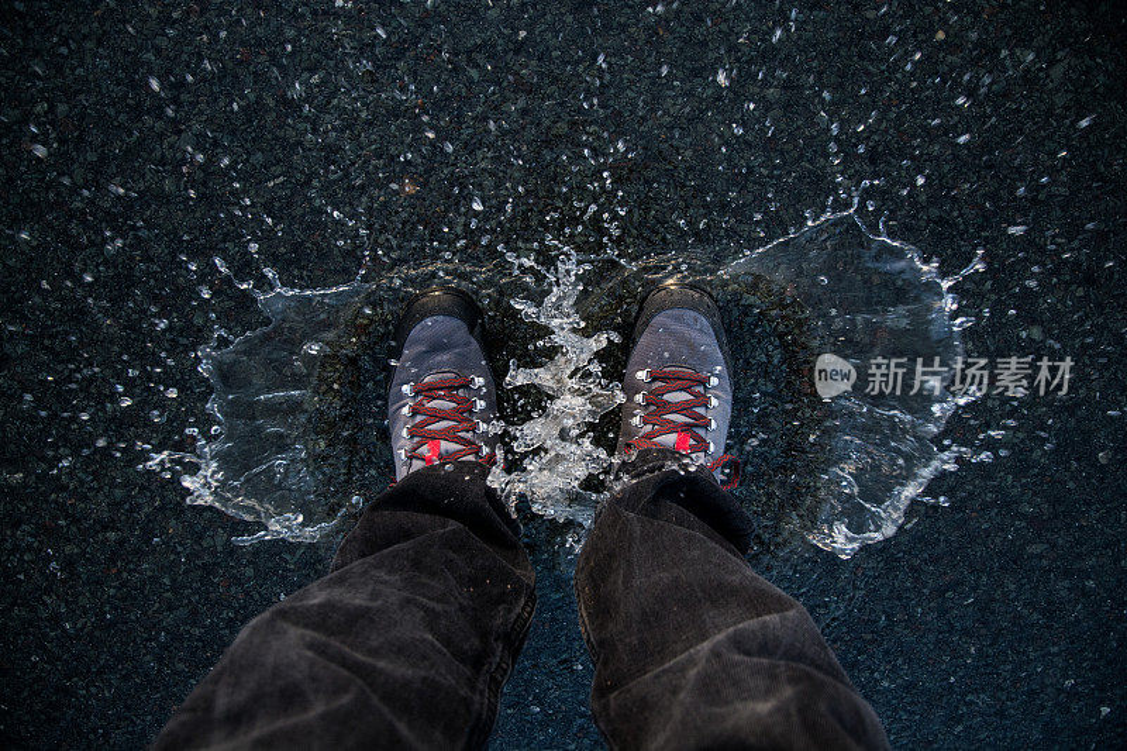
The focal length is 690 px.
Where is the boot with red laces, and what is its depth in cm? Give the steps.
Location: (679, 381)
Edges: (671, 282), (688, 458)
Apparent size = √((688 − 671)² + (458 − 282)²) = 177 px
Physical size ≈ 17.8 cm
Distance from the camera = focal length × physical size / apparent size = 690 × 17.8 / 177 = 69.4 cm
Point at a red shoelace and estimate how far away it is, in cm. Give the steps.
Location: (688, 417)
Edges: (650, 369), (729, 489)
Apparent size = √((729 − 650)² + (489 − 369)²) = 144 px
Physical size ≈ 14.3 cm
Distance from the camera = focal length × physical size / apparent size = 690 × 14.3 / 144 = 68.5 cm
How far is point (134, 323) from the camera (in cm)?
70.0
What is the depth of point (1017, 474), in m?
0.734
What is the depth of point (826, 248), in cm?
70.0
